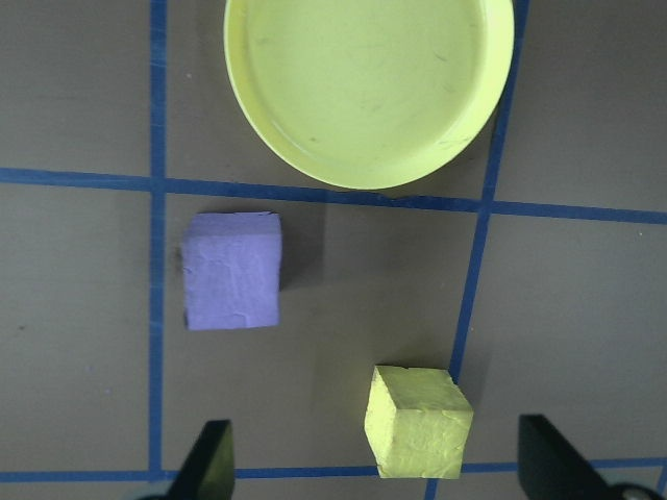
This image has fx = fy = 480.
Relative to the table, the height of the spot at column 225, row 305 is six centimetres.
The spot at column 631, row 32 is zero centimetres above the table.
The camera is thirty-four centimetres above the table.
